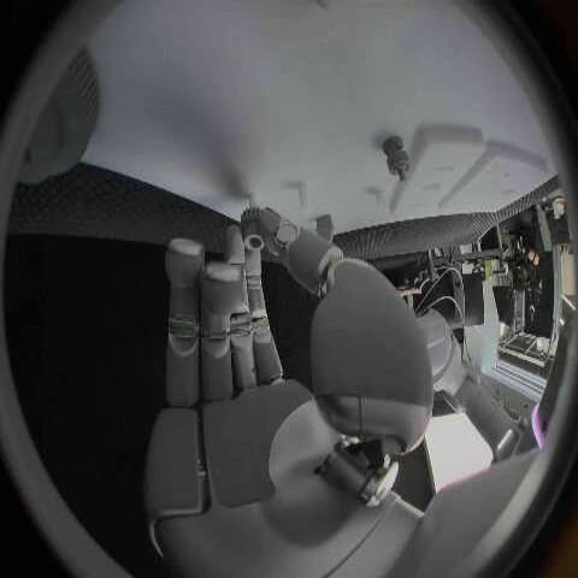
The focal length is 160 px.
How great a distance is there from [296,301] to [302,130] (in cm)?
130.4

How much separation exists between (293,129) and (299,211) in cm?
9.4

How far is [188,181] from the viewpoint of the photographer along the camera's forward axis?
9.1 cm

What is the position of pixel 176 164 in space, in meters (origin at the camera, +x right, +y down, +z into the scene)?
(-0.064, -0.060, 0.074)

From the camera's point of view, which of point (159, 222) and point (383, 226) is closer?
point (159, 222)

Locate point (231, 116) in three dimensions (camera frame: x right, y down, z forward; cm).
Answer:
(-2.4, -6.4, 5.7)

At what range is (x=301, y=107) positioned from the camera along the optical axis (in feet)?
0.189

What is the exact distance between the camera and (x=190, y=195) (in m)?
0.105

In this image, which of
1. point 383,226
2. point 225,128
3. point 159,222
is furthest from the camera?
point 383,226

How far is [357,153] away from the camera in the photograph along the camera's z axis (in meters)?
0.087

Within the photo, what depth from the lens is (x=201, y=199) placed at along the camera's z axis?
0.374ft

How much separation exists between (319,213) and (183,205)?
0.460ft

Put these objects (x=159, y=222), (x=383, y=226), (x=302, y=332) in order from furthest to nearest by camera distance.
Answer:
(x=302, y=332) > (x=383, y=226) > (x=159, y=222)

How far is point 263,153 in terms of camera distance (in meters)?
0.084

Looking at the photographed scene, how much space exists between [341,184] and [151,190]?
15.4 cm

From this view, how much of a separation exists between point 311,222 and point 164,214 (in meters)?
0.165

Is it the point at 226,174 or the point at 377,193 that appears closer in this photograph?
the point at 226,174

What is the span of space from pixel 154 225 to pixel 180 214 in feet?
0.114

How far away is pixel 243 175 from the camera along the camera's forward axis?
10.0 centimetres

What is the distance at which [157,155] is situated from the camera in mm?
62

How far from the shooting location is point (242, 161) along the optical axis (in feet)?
0.287

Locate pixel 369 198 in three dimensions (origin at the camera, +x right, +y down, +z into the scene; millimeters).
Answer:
(87, -74, 143)

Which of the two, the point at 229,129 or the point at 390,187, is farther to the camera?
the point at 390,187
